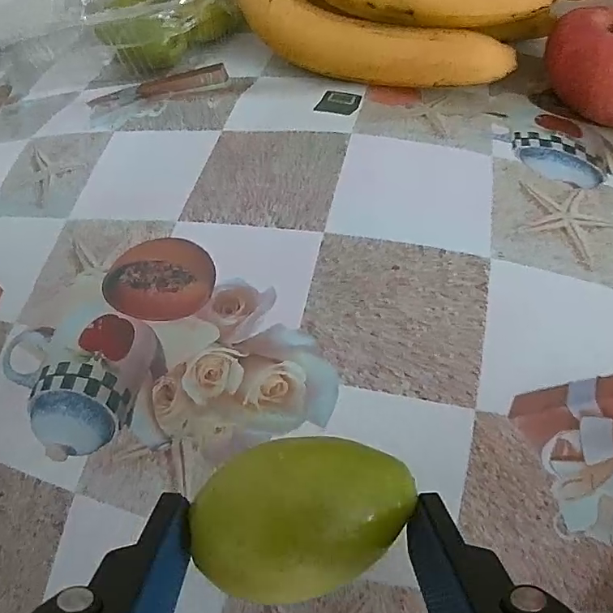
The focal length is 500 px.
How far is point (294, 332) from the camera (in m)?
0.182
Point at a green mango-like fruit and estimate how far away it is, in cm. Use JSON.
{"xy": [295, 516], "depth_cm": 9.6}
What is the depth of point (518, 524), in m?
0.144
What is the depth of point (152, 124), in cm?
24.4
